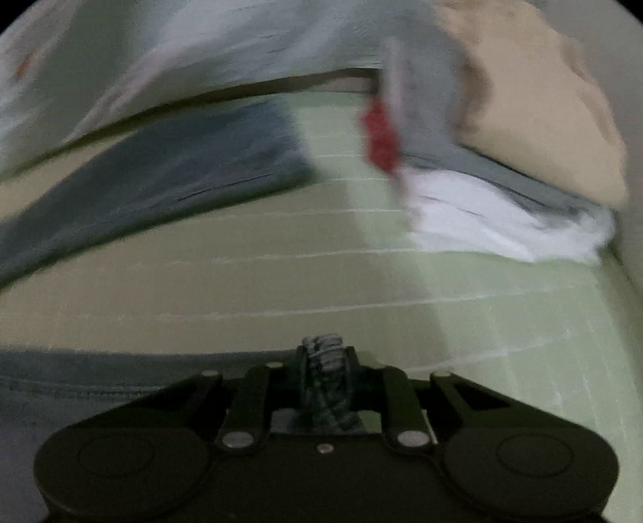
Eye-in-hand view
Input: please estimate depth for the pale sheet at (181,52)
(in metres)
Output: I'd say 0.283 m.
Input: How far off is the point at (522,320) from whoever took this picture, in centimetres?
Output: Maybe 17.6 cm.
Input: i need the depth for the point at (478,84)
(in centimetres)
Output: The point at (478,84) sits about 16.8 cm away.
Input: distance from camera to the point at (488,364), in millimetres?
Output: The point at (488,364) sits about 158 mm away.
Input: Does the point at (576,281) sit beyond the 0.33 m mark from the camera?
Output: No.
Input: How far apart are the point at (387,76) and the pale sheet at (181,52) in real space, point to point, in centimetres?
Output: Roughly 27.7 cm.
